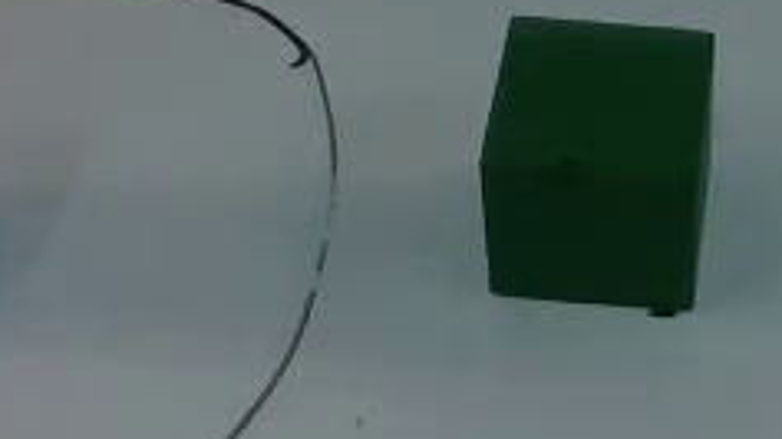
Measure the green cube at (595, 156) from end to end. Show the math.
Real size ≈ 6.7 cm
Edge pixels: (584, 302), (607, 23)
Apparent size = √((607 − 584)² + (302 − 23)²) = 280 px
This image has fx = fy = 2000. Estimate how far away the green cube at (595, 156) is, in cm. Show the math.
Depth = focal length × real size ÷ apparent size = 2000 × 6.7 ÷ 280 = 47.9 cm
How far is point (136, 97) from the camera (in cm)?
53.7
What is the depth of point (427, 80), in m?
0.541
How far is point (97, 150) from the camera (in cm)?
52.4
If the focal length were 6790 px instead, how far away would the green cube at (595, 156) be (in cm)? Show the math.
Depth = focal length × real size ÷ apparent size = 6790 × 6.7 ÷ 280 = 162.5 cm
